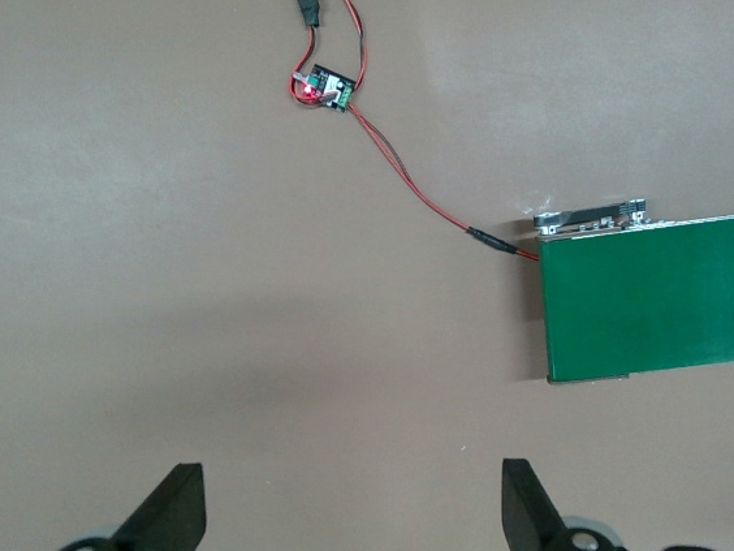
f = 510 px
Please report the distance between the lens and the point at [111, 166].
approximately 59.0cm

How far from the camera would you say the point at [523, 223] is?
approximately 56.3cm

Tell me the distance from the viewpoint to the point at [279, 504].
approximately 64.4cm

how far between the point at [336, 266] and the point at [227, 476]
approximately 30.6cm

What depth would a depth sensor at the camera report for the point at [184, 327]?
approximately 61.5cm

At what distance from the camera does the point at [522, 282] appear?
approximately 57.4cm

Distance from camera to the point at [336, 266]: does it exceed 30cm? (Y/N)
Y

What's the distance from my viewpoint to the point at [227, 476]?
approximately 64.3cm

